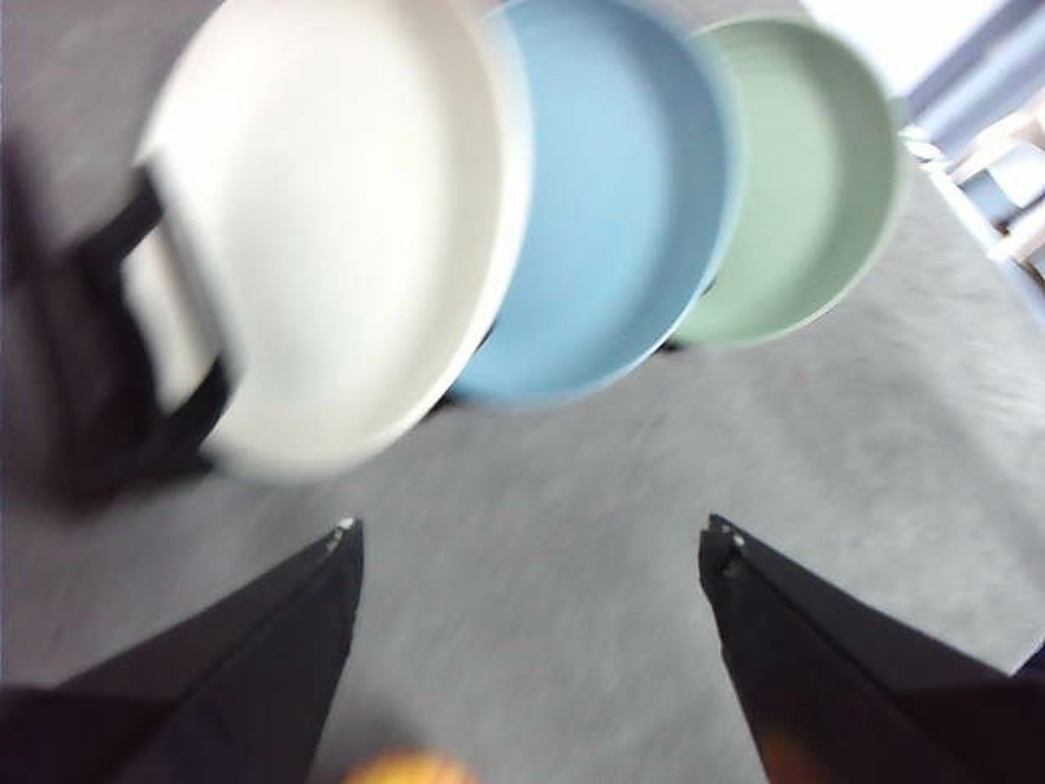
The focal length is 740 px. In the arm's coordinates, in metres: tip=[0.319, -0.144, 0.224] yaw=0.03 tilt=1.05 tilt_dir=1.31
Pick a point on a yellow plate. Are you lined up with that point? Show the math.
Yellow plate: at (325, 227)
Going straight down, the gripper lands at: (290, 759)
Error right in the image ≈ -0.039 m (as if seen from straight overhead; perspective puts the point's pixel right of the landing spot)
Error up in the image ≈ 0.186 m
Image right, in the arm's axes = (cos(yaw), sin(yaw)) = (cos(0.03), sin(0.03)) = (1.000, 0.030)
Image up, in the arm's axes = (-sin(yaw), cos(yaw)) = (-0.030, 1.000)
Move = error right * image right + error up * image up = -0.039 * (1.000, 0.030) + 0.186 * (-0.030, 1.000) = (-0.045, 0.185) m
New position = tip + move = (0.319, -0.144) + (-0.045, 0.185) = (0.274, 0.041) m
Length of the move = sqrt((-0.045)^2 + 0.185^2) = 0.190 m
Lined up (within 0.02 m)? 0.190 >= 0.02, so no
